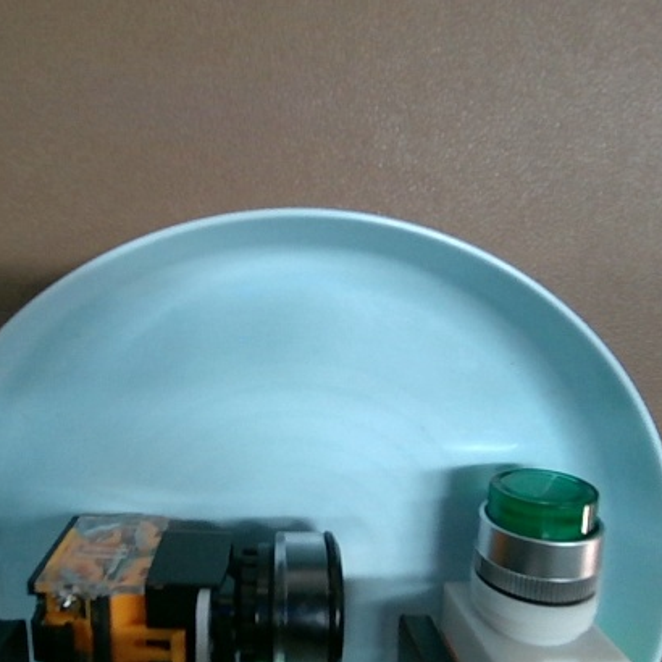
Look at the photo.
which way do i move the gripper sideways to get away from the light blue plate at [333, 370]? left
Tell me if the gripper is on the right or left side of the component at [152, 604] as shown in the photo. right
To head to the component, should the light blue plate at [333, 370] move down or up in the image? down
